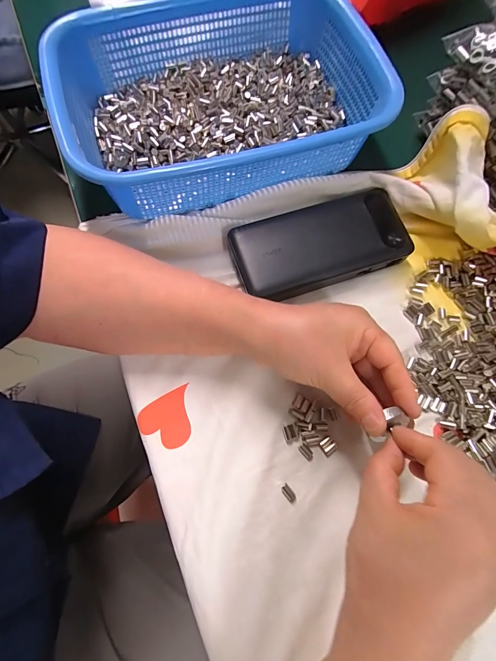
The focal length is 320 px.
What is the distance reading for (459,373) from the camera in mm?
264

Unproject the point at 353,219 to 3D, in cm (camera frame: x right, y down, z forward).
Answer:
(9.6, -10.0, 29.2)

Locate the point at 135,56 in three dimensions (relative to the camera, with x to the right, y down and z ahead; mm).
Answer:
(-117, -284, 333)

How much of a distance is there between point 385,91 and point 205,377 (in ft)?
0.951

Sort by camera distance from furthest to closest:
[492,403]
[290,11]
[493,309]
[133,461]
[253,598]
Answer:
[133,461] > [290,11] > [493,309] > [492,403] > [253,598]

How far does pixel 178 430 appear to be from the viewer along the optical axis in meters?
0.253

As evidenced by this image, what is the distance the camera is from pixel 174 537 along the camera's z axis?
0.230 meters

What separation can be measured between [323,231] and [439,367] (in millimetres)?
152

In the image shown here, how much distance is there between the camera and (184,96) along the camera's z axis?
32.8 cm

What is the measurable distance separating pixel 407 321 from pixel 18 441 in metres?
0.315

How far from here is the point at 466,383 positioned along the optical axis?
0.858 ft

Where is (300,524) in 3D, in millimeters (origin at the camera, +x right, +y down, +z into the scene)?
(39, 142, 236)

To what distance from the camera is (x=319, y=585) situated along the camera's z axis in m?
0.222

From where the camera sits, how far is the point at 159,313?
0.226 m

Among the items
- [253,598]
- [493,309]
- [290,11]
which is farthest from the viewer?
[290,11]

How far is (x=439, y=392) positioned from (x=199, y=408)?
197 millimetres

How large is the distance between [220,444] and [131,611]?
262 mm

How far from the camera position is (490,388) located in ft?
0.848

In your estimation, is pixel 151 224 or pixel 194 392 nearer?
pixel 194 392

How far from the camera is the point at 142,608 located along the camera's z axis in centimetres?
35.3

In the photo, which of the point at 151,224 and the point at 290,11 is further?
the point at 290,11

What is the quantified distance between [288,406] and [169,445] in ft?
0.324

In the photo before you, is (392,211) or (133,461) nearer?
(392,211)
